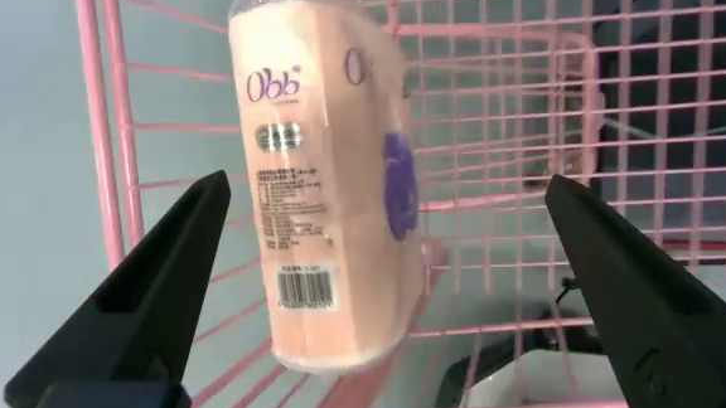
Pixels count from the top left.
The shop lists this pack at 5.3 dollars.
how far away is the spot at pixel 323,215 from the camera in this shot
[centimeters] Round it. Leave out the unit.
21
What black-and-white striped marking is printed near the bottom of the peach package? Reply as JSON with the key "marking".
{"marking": "barcode"}
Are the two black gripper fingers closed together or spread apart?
Spread apart
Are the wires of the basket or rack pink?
Yes, they're pink.
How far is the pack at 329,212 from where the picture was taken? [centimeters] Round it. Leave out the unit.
21
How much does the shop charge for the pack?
The shop charges 5.3 dollars for it.
